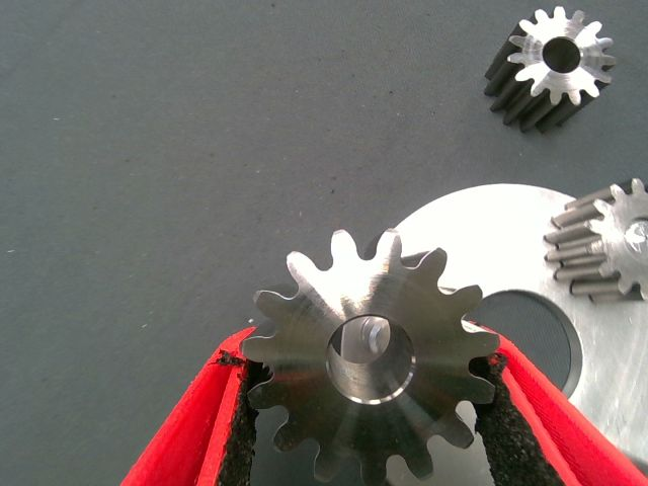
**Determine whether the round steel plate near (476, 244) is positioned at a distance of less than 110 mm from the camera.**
No.

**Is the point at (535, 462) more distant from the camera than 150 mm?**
No.

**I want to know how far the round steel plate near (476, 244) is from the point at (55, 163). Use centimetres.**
Approximately 18.1 cm.

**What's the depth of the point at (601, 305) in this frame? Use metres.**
Its depth is about 0.150 m.

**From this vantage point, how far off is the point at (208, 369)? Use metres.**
It's roughly 0.075 m from the lens.

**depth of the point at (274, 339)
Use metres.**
Looks like 0.073 m.

